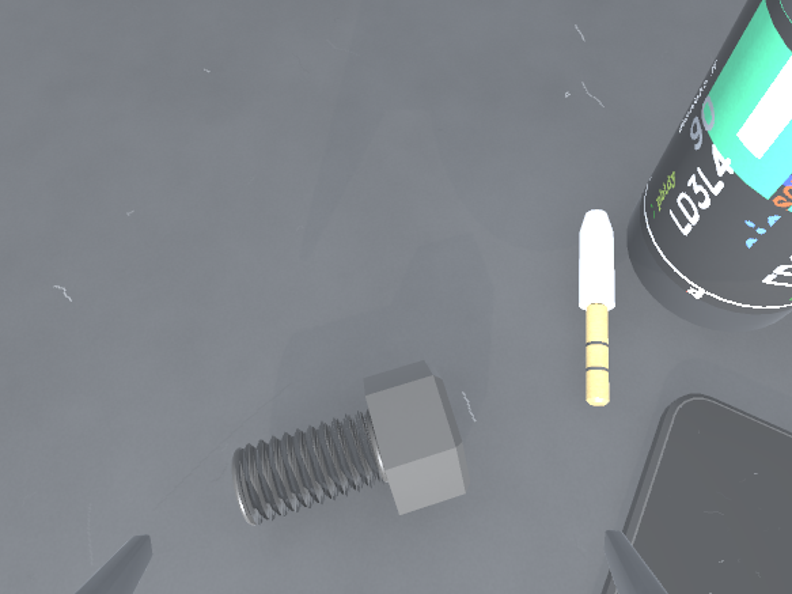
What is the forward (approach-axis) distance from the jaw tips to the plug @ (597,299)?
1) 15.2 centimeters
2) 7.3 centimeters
2
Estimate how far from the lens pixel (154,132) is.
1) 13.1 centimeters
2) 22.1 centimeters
2
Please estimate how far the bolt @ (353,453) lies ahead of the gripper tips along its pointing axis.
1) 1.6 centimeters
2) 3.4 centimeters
2
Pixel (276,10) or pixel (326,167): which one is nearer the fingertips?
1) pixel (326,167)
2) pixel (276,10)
1
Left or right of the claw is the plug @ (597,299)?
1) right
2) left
1
